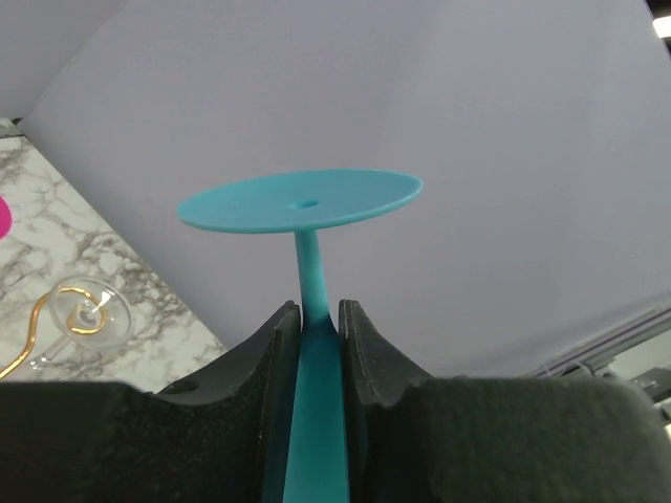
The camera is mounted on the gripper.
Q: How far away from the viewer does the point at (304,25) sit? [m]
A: 0.667 m, roughly.
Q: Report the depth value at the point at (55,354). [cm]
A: Roughly 55.3 cm from the viewpoint.
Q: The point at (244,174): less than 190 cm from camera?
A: yes
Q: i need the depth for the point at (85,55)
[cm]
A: 72.0 cm, roughly.
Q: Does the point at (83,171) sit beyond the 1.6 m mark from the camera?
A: no
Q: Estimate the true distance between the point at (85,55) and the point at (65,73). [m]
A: About 0.055 m apart.
